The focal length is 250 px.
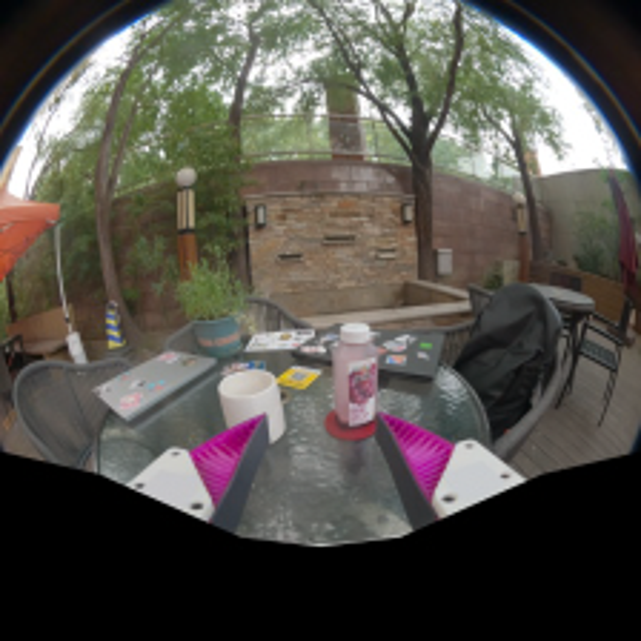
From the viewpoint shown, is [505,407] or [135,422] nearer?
[135,422]

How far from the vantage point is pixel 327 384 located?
1.655 ft

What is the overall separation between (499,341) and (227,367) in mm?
716

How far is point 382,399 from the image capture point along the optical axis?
1.436 ft

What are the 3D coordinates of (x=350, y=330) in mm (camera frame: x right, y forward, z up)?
(40, 351, -16)

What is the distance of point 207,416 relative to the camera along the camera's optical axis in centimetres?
40.1

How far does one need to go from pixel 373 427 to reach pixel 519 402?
386mm

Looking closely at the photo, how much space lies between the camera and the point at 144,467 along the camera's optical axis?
0.807 feet

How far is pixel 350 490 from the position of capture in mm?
246

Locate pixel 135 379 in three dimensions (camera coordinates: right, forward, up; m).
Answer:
(-0.462, 0.477, -0.149)

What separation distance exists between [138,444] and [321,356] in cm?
45.5

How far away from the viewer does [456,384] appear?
0.450m

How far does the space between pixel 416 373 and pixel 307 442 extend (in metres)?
0.263

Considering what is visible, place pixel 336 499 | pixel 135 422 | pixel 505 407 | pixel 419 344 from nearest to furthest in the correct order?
pixel 336 499 < pixel 135 422 < pixel 505 407 < pixel 419 344

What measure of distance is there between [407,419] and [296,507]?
0.757 ft

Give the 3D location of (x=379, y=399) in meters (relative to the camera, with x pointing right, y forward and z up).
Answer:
(0.105, 0.438, -0.148)

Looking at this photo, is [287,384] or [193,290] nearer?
[287,384]

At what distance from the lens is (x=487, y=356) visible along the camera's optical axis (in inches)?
21.89

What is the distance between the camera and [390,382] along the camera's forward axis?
0.496m

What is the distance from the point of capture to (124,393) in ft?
1.336

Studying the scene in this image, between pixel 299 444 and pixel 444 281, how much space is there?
406.2cm

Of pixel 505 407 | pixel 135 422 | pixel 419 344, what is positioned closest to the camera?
pixel 135 422

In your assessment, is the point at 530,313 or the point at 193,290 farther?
the point at 193,290
